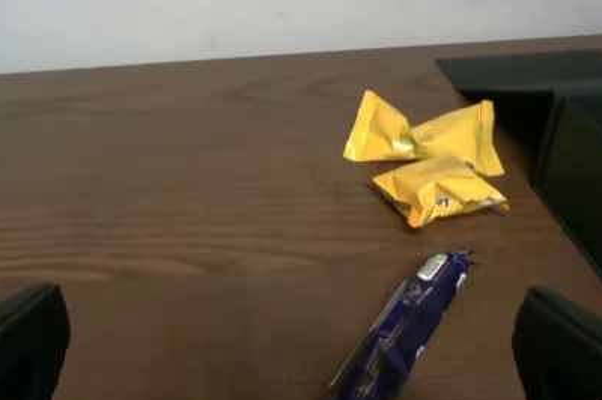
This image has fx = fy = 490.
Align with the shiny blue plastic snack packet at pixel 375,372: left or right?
Confirmed: right.
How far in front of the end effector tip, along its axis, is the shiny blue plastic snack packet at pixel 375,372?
The shiny blue plastic snack packet at pixel 375,372: 3.4 in.
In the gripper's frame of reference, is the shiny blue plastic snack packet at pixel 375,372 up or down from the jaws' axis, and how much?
The up/down offset of the shiny blue plastic snack packet at pixel 375,372 from the tool axis, in the tool frame, is 5.0 in down.
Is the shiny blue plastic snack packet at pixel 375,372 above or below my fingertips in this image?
In the image, the shiny blue plastic snack packet at pixel 375,372 is below the fingertips.
